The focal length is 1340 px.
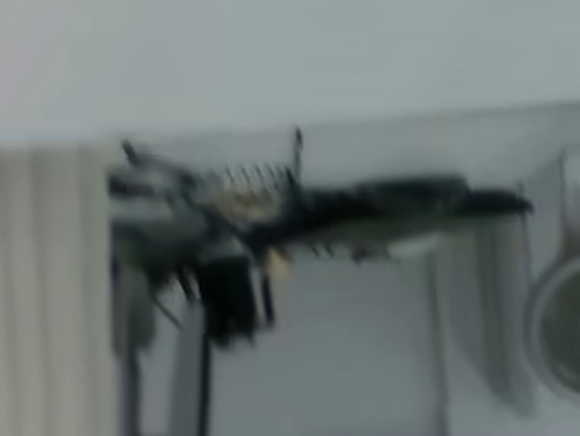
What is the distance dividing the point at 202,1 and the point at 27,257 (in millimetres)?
354

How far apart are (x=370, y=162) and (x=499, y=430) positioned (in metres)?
2.14

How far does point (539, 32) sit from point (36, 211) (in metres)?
0.36

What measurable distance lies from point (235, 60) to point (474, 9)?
113 mm

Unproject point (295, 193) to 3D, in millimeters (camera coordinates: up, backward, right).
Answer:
(31, -1701, 7)

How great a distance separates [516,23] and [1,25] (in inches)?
7.80

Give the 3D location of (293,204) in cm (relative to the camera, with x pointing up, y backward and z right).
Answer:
(1.8, -182.3, 0.4)

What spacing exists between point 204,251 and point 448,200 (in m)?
0.65

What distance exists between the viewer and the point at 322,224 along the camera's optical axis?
186.1cm

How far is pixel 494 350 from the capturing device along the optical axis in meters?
3.51

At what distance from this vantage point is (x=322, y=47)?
0.56 m

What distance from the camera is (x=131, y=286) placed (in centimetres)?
237.5

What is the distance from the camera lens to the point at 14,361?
790 millimetres

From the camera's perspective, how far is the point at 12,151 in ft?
2.58

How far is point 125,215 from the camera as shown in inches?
70.22

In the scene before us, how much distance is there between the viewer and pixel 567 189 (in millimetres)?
3222

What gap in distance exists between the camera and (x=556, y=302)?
10.056 feet

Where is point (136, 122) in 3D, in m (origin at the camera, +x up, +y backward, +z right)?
(0.049, -0.701, -0.079)
